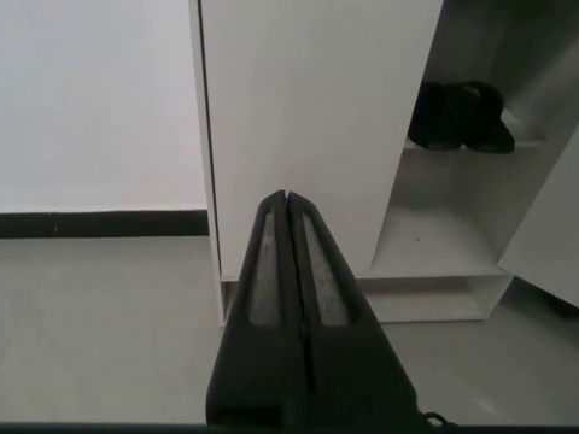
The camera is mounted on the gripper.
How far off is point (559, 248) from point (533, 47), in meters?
0.284 m
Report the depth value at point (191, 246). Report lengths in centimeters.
80.1 cm
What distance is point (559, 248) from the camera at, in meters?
0.569 m
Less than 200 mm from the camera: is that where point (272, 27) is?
nope
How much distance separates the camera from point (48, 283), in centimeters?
70.6 cm
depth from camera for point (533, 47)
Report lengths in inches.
23.2 in
